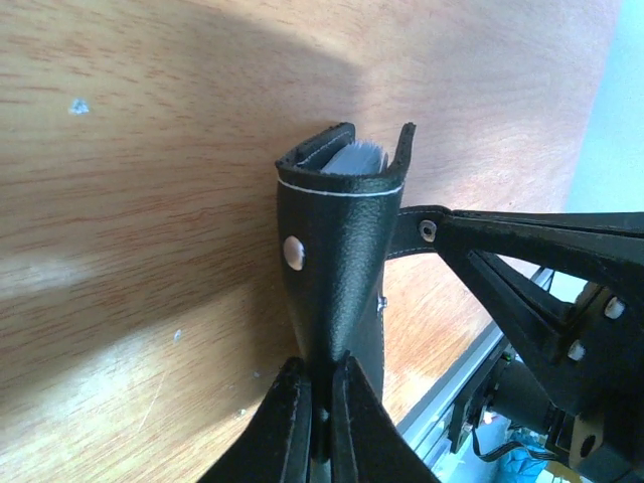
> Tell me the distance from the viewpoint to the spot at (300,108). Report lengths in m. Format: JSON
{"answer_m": 0.119}
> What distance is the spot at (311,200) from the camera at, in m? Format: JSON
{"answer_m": 0.080}
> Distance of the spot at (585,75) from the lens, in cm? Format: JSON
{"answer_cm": 43.7}
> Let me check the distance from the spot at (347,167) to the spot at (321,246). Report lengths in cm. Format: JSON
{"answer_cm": 3.6}
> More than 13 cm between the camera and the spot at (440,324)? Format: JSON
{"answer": true}
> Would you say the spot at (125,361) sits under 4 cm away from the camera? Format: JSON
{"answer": false}
